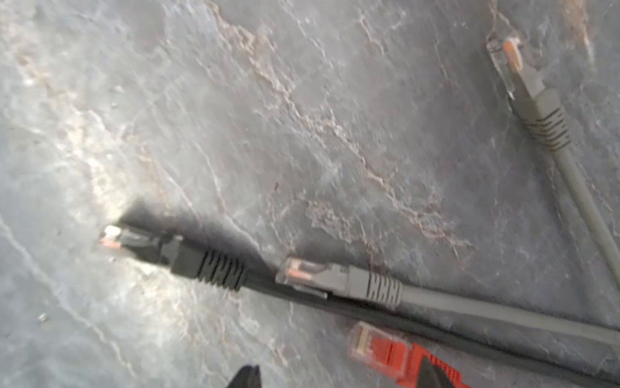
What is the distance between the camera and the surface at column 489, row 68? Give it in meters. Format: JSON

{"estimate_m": 0.126}

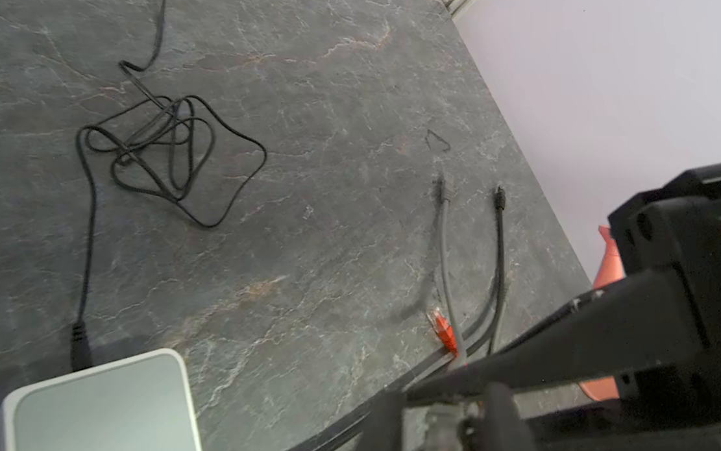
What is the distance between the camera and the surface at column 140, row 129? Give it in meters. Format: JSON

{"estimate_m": 0.327}

